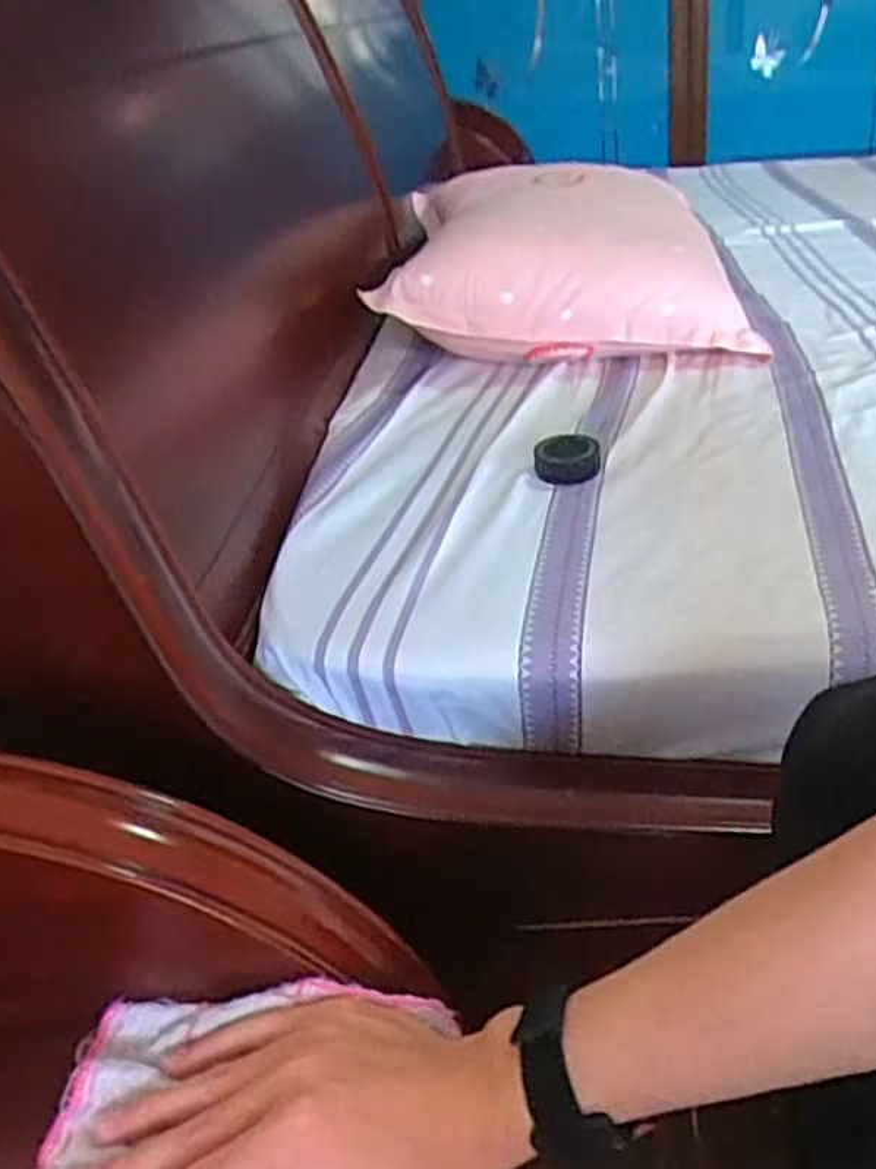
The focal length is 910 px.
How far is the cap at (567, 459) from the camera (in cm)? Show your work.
Opposite edges: (532, 459), (602, 459)
True span: about 6.3 cm
Span in the image = 602 - 532 = 70 px
Distance from the camera = focal length * true span / span in the image = 910 * 6.3 / 70 = 81.9 cm
